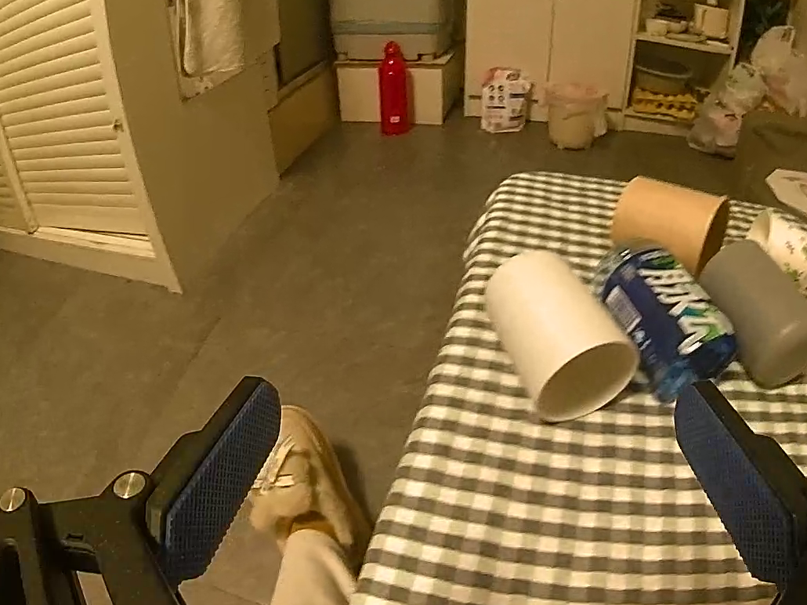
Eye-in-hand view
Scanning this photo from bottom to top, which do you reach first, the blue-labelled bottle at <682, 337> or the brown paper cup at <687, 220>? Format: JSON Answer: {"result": "the blue-labelled bottle"}
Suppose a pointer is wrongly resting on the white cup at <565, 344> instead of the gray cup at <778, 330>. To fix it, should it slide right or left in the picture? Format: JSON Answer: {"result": "right"}
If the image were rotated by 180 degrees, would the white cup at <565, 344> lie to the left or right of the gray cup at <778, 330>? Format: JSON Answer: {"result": "right"}
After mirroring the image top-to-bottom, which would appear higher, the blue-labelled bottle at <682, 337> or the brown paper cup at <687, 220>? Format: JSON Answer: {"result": "the blue-labelled bottle"}
